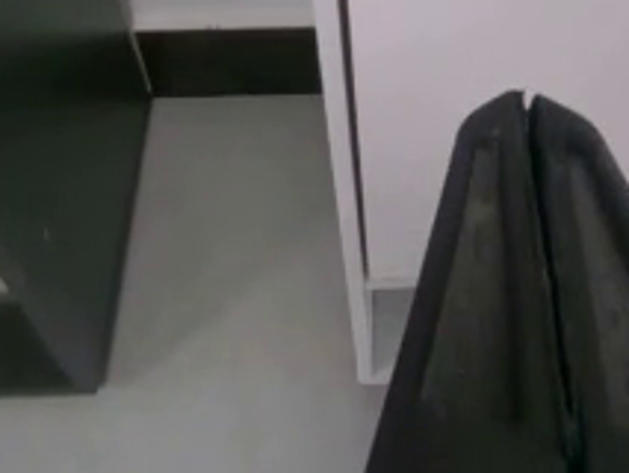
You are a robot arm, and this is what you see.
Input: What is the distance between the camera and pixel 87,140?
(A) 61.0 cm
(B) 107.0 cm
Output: A
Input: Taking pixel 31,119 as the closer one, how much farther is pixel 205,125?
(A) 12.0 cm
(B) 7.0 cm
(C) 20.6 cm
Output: C
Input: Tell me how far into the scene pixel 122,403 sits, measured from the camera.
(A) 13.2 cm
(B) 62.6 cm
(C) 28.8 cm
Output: B
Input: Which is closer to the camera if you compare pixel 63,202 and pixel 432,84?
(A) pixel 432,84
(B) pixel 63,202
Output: A
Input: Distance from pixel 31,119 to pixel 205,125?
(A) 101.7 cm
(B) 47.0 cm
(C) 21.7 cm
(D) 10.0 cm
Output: C
